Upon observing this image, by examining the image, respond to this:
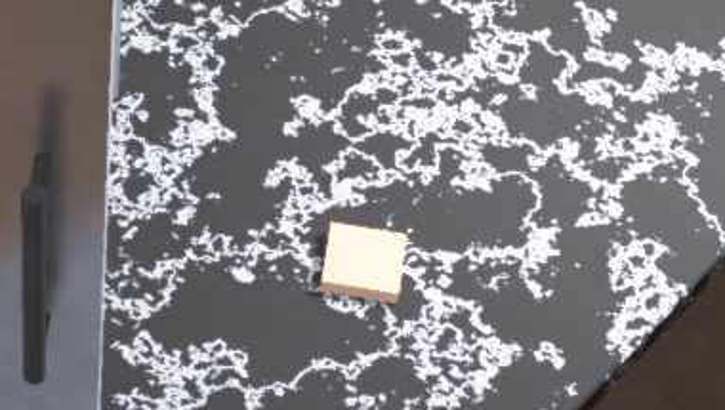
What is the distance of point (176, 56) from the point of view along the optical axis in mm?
1391

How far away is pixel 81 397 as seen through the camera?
3.538 ft

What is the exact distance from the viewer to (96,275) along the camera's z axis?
1001 millimetres

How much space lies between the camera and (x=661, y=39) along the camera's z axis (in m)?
1.46

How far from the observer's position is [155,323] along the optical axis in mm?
1246

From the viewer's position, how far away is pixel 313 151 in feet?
4.43

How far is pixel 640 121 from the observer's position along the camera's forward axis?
140.2 cm
